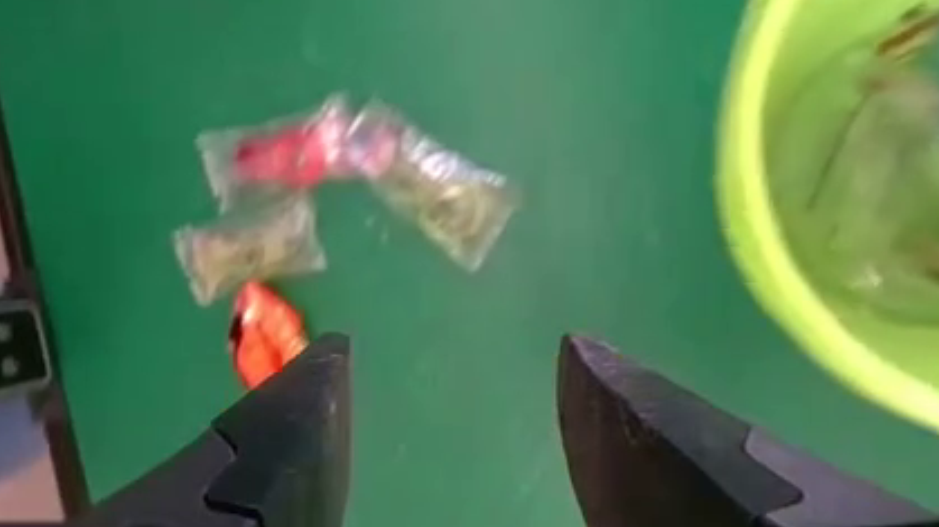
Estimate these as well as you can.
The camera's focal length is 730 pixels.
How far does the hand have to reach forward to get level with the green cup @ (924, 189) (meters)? 0.139 meters
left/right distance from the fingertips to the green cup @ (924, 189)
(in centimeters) Right by 16.5 centimeters
